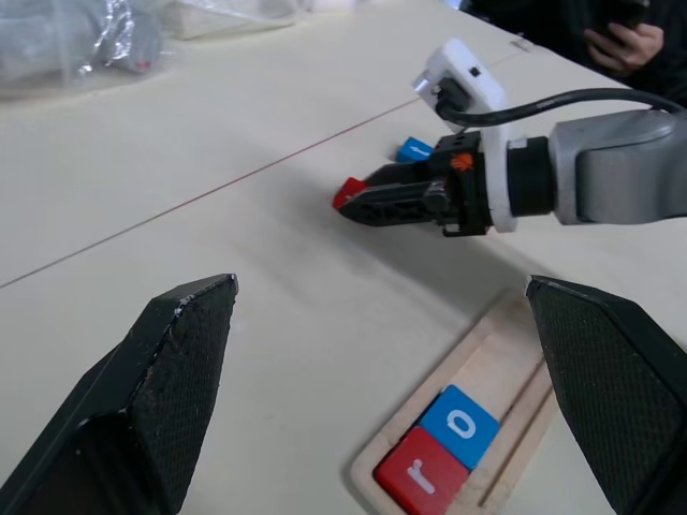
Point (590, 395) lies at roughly 7.7 cm from the camera.
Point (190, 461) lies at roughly 7.4 cm from the camera.
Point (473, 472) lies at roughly 19.3 cm from the camera.
